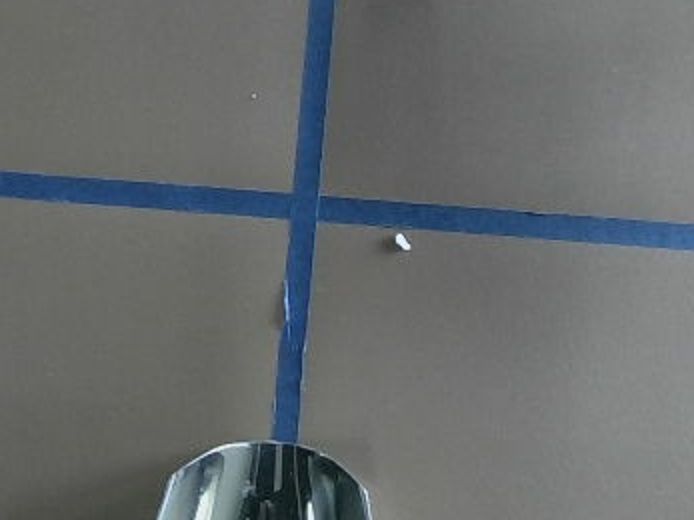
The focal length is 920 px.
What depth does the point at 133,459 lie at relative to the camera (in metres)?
0.34

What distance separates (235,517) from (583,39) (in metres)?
0.22

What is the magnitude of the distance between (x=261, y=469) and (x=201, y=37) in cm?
16.6

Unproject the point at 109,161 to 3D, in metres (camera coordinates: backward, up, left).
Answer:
(-0.356, 0.037, 0.091)

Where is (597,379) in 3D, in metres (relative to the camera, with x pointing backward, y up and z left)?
(-0.345, -0.045, -0.094)

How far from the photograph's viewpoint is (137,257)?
351mm

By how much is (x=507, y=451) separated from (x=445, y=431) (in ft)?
0.08

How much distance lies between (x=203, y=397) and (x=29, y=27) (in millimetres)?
158

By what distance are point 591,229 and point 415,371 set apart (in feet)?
0.28

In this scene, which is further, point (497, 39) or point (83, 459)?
point (497, 39)

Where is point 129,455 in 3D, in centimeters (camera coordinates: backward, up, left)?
(-34.1, -7.3, 8.1)

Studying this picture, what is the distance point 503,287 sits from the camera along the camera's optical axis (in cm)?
34.9

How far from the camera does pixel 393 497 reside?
1.110 ft

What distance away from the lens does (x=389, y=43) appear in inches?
14.28

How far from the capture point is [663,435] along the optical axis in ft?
1.12

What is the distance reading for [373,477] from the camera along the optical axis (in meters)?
0.34

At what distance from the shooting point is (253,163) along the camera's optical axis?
0.36 metres

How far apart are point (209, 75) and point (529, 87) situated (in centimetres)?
12.3

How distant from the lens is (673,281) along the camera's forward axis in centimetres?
35.0
